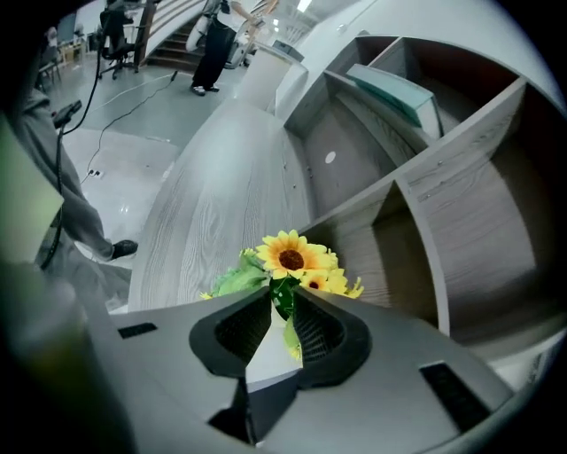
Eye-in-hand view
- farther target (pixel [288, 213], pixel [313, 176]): pixel [313, 176]
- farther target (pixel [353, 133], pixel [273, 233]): pixel [353, 133]
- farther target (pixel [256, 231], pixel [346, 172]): pixel [346, 172]
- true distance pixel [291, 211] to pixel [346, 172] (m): 0.199
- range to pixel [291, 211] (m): 0.346
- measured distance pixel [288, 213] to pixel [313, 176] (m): 0.219
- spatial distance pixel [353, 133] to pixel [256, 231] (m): 0.407
